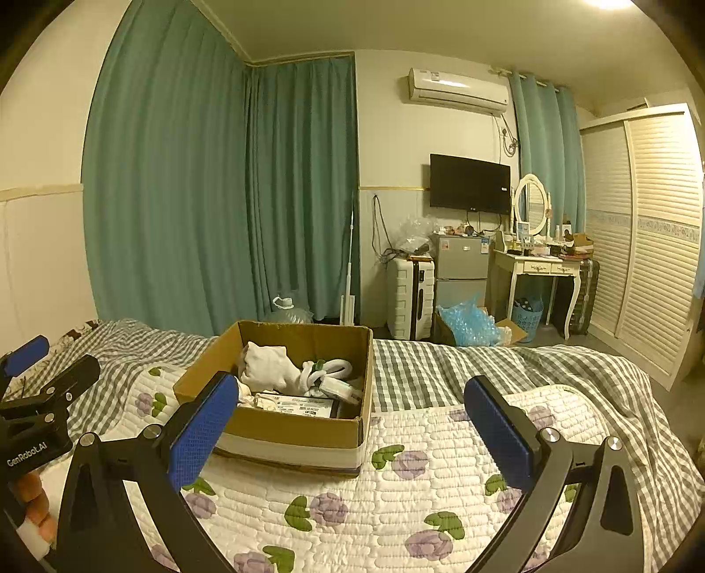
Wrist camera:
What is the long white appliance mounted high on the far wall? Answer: It is an air conditioner.
depth check: the flowered quilt located at (396, 498) vs the point at (453, 372), which is farther Answer: The point at (453, 372).
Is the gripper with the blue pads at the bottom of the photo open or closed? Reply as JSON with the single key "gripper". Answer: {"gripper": "open"}
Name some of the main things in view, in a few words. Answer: Bed, cardboard box, curtains, television, suitcase, wardrobe
Depth reading at the grey checked blanket located at (440, 365)? No need to be exact. Answer: Approx. 48 centimeters.
